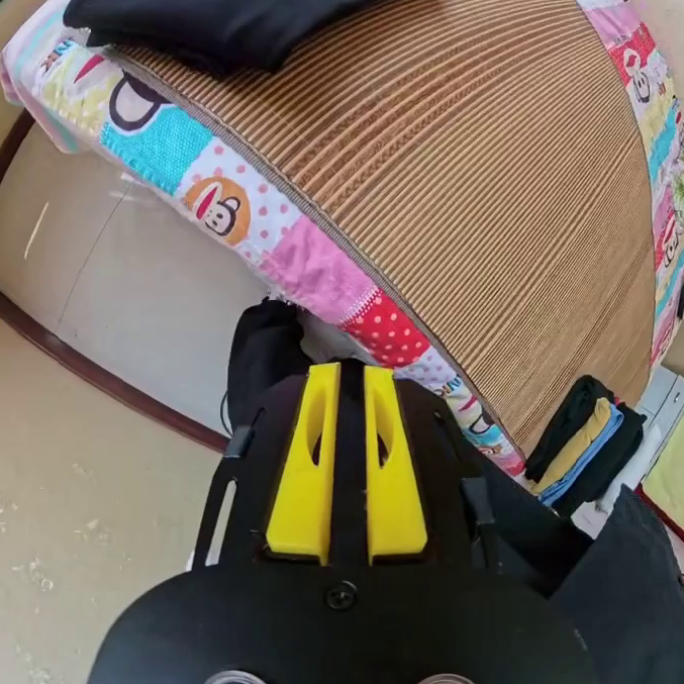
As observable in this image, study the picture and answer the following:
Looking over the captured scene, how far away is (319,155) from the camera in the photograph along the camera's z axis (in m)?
0.32

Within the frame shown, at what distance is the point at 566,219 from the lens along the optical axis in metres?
0.44

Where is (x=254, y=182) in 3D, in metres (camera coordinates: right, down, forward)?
(-0.107, -0.196, 0.314)

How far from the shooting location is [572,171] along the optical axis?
395mm

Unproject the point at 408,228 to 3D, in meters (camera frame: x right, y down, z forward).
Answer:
(0.094, -0.164, 0.388)

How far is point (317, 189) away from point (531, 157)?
0.37 m

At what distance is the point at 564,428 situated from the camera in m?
0.76

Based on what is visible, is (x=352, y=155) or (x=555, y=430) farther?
(x=555, y=430)

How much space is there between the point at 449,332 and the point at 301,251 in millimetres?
280

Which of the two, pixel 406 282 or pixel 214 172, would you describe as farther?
pixel 406 282

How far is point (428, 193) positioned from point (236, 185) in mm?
260

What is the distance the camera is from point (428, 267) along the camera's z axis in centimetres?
41.5

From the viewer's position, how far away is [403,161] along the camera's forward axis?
1.146 feet

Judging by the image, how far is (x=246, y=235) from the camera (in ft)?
1.11

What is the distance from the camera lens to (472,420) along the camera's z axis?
0.60 metres

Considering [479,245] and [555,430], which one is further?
[555,430]

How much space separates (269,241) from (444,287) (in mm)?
270
